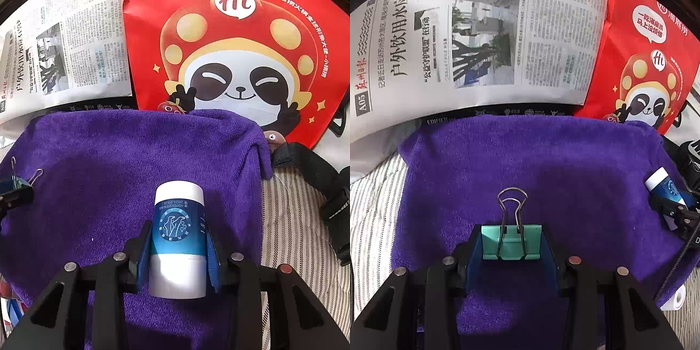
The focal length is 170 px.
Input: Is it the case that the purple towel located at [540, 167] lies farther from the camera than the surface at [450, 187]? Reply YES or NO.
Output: YES
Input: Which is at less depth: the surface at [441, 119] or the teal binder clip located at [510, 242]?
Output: teal binder clip located at [510, 242]
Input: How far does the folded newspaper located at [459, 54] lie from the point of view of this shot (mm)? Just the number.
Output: 114
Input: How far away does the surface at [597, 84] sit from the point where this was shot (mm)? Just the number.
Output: 169
